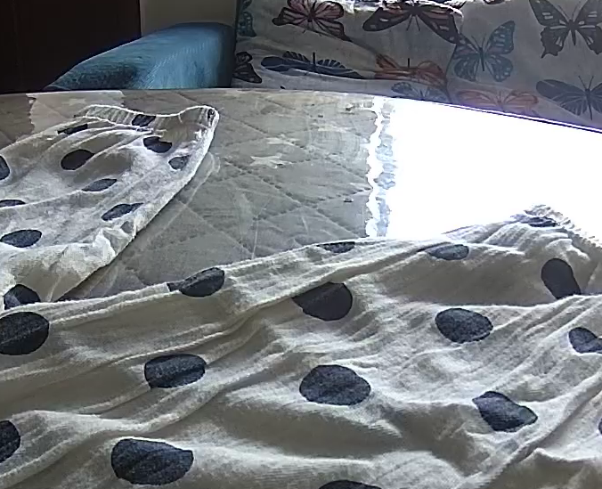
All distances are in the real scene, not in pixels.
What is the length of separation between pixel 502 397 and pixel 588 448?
31 mm

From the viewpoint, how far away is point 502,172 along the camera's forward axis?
0.388m

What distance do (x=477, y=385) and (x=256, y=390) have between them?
6.7cm

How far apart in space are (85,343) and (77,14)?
7.360ft

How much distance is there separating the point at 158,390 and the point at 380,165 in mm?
230

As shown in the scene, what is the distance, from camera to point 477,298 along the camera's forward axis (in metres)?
0.234

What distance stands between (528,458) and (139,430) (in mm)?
107

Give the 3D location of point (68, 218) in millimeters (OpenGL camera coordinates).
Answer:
(-108, 15, -297)

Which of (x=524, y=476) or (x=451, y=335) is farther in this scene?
(x=451, y=335)

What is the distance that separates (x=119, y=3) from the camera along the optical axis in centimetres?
197.5

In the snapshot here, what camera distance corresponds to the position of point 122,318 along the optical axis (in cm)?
20.5

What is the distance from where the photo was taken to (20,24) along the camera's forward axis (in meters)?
2.228

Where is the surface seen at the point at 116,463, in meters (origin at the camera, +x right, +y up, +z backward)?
(-0.049, -0.057, -0.162)

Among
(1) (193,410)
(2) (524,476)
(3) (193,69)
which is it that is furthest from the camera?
(3) (193,69)

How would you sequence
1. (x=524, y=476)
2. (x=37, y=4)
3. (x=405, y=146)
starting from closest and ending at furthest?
(x=524, y=476) → (x=405, y=146) → (x=37, y=4)

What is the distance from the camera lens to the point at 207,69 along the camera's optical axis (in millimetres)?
1528

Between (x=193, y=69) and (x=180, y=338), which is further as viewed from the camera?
(x=193, y=69)

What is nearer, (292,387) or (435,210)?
(292,387)

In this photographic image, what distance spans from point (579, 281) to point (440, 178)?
13.9 cm

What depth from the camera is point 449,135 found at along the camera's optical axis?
0.446 meters

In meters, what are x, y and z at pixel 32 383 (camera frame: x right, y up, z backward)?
(-0.080, -0.039, -0.183)

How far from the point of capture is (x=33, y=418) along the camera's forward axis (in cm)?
17.5

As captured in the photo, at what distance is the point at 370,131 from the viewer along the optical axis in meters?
0.441
